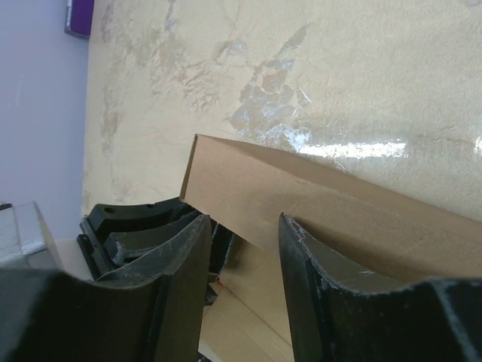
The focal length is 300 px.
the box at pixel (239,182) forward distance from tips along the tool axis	2.8cm
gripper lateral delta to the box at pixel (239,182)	left: 0.3cm
